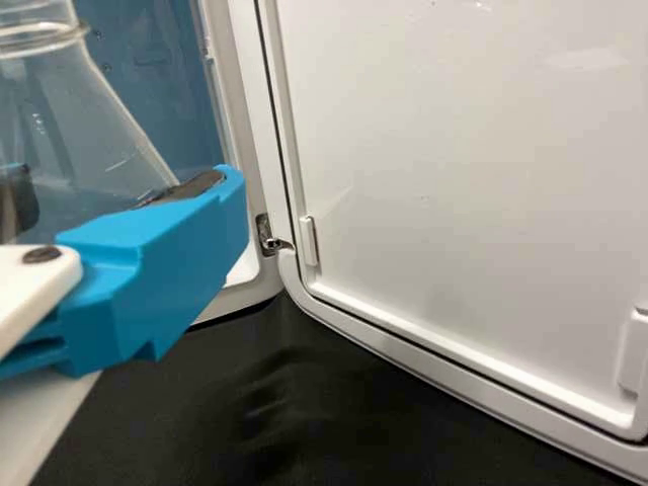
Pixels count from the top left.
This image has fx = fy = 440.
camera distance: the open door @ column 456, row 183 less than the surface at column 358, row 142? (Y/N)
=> Y
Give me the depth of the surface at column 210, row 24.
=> 27.0 cm
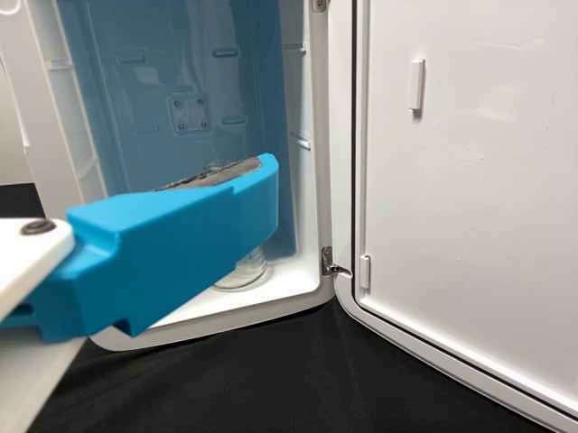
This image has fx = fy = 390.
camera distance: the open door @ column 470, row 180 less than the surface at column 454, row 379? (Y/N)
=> Y
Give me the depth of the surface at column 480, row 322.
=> 30.7 cm
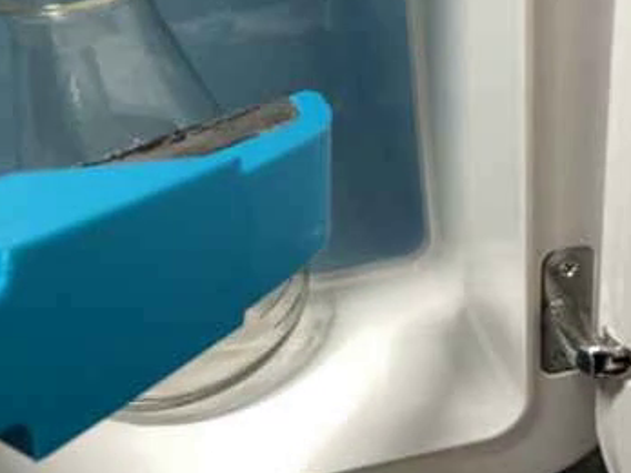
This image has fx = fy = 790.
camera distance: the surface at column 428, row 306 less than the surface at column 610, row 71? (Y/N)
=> N
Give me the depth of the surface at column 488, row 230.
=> 19.5 cm
